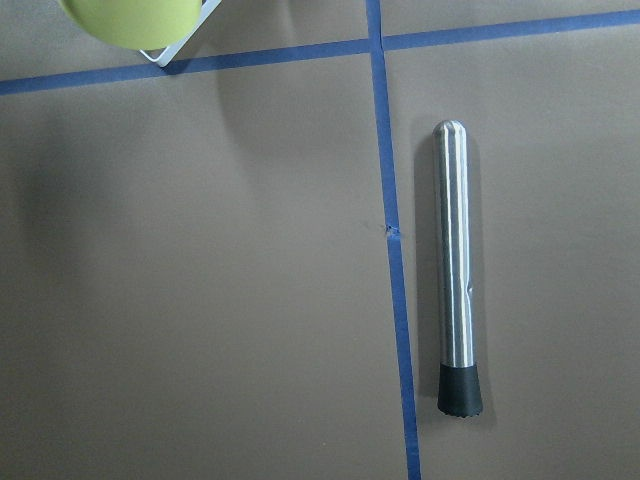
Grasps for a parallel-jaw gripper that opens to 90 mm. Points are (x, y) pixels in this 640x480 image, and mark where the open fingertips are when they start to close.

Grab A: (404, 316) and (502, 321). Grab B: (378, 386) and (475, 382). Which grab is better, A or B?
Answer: A

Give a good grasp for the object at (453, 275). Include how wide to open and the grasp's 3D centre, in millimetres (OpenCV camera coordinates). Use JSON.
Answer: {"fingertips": [[421, 267], [481, 266]], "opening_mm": 44, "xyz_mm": [96, 18, 340]}

